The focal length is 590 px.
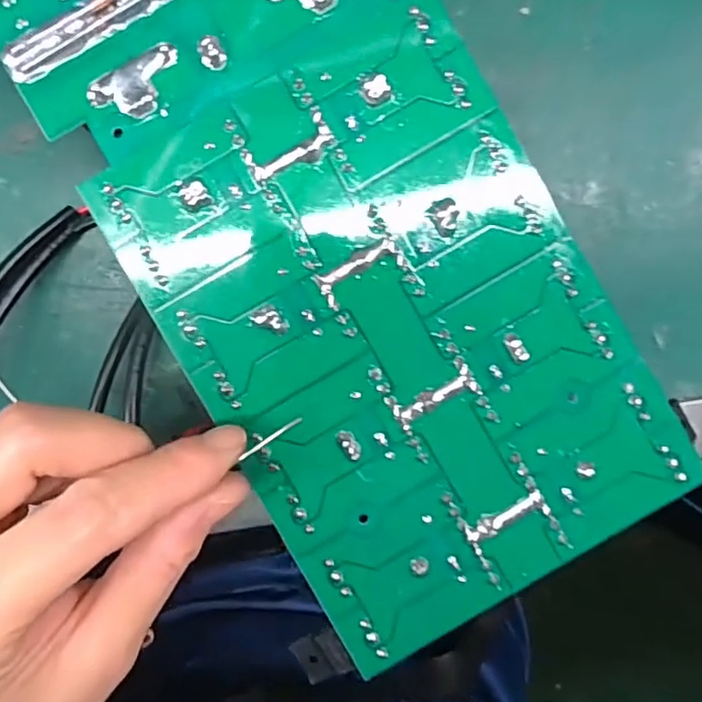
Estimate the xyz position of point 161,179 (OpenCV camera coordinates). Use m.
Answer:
(-0.060, -0.054, 0.175)

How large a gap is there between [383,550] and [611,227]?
161 millimetres

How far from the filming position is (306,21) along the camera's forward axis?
17.5 cm

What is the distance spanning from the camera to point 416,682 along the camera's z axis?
308 millimetres

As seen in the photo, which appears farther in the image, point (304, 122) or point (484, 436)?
point (484, 436)

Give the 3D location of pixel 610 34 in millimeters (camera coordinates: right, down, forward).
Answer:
(106, -131, 244)

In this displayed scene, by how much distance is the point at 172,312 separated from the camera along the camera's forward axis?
7.15 inches

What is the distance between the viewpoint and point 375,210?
0.608ft

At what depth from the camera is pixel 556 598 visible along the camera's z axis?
1.199 m

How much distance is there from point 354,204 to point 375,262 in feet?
0.064

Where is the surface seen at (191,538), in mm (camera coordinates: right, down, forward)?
(-43, 49, 158)

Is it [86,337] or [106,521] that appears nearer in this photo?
[106,521]

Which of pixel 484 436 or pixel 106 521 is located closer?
pixel 106 521

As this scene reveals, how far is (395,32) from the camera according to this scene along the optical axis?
17.8 cm

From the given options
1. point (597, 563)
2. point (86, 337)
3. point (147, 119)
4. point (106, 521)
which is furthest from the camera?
point (597, 563)

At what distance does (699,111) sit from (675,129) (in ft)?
0.040

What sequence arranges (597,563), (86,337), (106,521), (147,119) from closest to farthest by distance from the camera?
(106,521), (147,119), (86,337), (597,563)

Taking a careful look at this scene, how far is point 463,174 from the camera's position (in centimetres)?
18.7

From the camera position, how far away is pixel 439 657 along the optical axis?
319 mm

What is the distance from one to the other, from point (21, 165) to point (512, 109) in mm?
202

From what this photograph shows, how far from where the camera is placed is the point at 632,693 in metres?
1.248

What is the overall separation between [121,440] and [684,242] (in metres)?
0.234

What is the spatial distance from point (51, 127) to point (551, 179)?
19.4 centimetres
